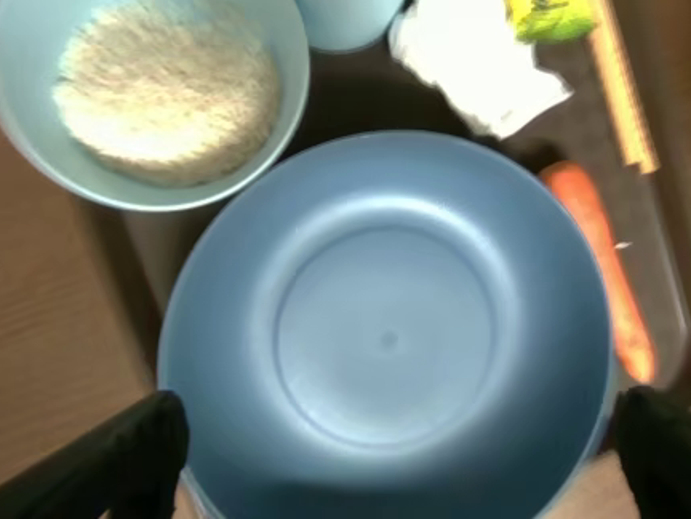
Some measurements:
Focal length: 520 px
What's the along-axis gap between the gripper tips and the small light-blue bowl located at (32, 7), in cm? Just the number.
14.9
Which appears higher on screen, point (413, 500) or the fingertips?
the fingertips
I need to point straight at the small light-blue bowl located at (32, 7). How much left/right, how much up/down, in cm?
left by 14.5 and up by 6.2
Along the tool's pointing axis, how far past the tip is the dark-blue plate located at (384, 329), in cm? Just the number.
15.1
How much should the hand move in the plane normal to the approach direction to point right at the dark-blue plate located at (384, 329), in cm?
left by 0.9 and down by 9.3
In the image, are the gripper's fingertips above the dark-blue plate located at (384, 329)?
no
